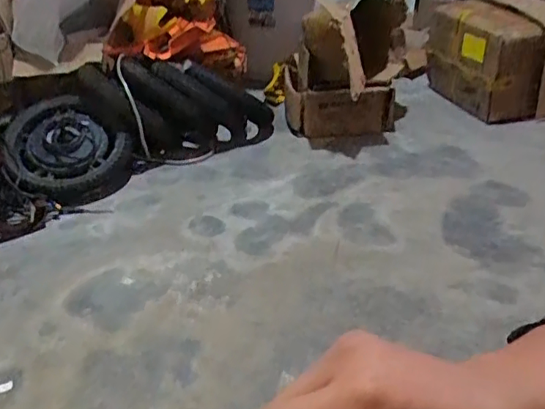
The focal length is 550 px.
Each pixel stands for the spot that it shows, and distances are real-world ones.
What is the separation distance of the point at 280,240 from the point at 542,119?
1.039 m

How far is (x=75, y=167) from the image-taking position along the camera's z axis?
1.580m

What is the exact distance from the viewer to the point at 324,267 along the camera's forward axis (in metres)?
1.269

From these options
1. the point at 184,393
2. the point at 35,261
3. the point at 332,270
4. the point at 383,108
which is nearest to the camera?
the point at 184,393

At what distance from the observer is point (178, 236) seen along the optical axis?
1415 millimetres

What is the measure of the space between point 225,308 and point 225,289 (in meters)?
0.056

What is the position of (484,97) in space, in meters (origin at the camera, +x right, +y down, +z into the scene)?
(0.691, -0.350, 1.820)

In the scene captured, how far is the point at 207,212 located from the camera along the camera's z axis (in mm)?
1547

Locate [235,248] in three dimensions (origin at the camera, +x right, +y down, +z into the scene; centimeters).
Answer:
(-9.0, 10.7, 133.7)

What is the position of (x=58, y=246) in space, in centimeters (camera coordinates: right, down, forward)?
(-54.7, 10.8, 140.1)

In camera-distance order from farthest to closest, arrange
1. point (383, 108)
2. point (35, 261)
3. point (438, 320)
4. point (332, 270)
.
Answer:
point (383, 108) → point (35, 261) → point (332, 270) → point (438, 320)

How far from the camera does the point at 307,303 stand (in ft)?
3.831

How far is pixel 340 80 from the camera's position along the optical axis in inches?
77.42

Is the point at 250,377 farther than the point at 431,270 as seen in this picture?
No

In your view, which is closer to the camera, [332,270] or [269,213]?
[332,270]

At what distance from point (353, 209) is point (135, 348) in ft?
2.279

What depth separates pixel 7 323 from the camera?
3.898ft

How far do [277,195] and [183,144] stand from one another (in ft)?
1.666

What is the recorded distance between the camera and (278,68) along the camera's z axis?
221.1cm

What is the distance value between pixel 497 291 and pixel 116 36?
147.7 centimetres

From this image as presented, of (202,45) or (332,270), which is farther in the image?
(202,45)

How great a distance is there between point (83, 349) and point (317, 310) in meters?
0.470

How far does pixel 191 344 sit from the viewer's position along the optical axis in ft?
3.635
